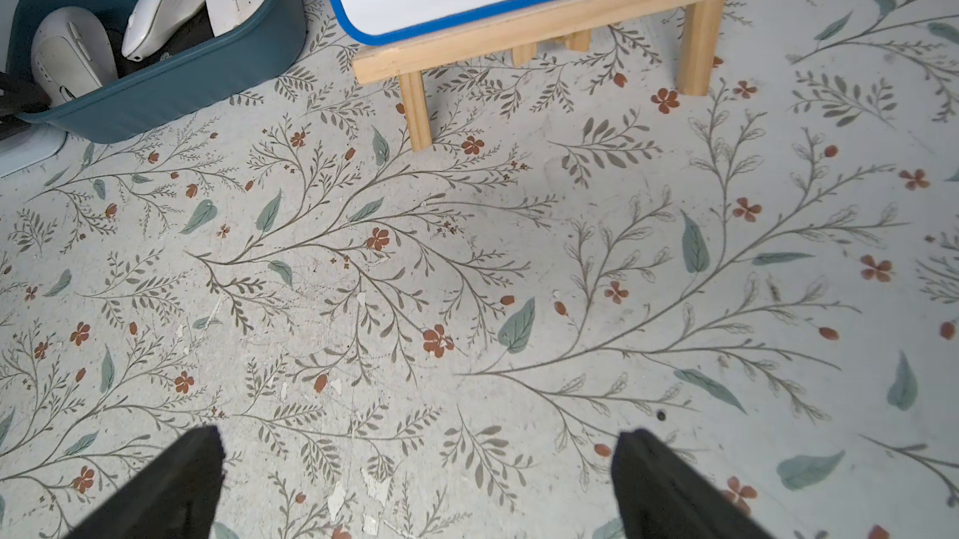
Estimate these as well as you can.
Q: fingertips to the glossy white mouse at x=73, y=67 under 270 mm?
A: no
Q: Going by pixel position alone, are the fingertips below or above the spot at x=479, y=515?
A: above
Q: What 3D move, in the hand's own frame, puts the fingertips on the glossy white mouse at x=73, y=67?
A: left by 277 mm / up by 33 mm / forward by 280 mm
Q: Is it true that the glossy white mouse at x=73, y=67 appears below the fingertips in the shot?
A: no
